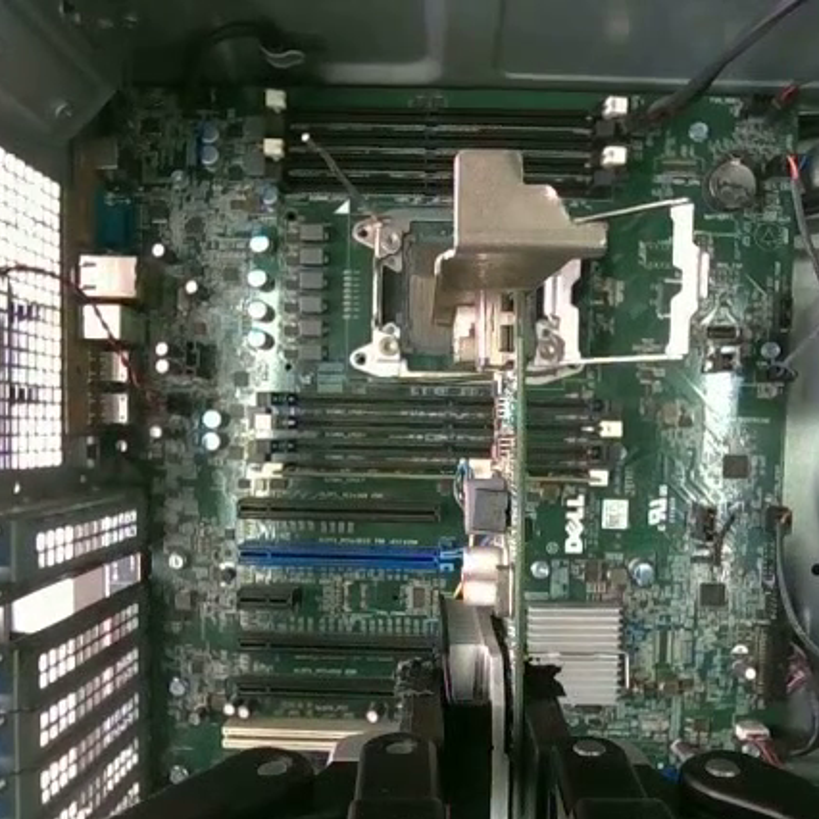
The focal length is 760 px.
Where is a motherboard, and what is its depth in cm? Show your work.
Location: (377, 452)
Opposite edges: (149, 434), (783, 427)
Apparent size = sqrt((783 - 149)^2 + (434 - 427)^2) = 634 px
True size: about 28.0 cm
Distance from the camera = focal length * true size / apparent size = 760 * 28.0 / 634 = 33.6 cm
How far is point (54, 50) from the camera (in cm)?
24.5
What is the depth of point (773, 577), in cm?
33.9
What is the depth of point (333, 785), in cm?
10.5
